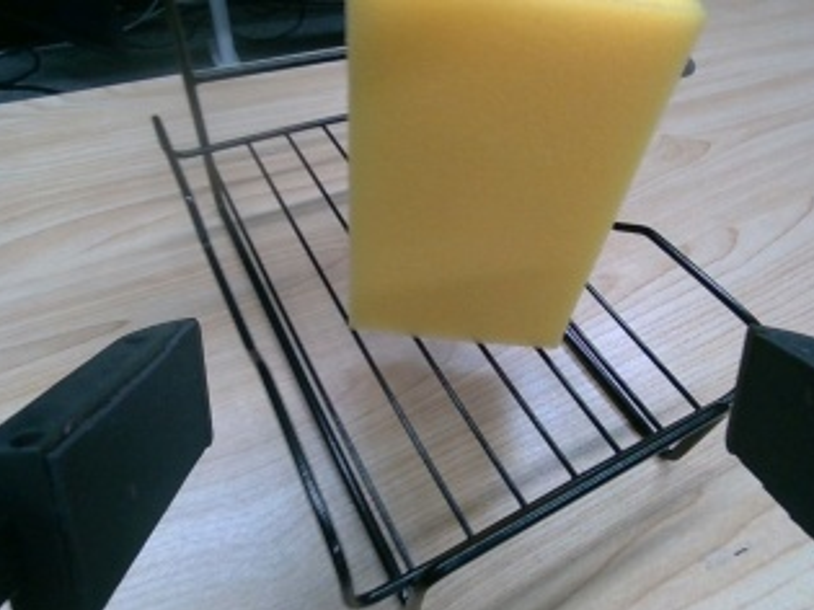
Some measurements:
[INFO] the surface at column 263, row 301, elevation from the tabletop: 0cm
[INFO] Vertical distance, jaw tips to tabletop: 9cm
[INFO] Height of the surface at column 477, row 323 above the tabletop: 5cm
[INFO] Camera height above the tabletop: 19cm
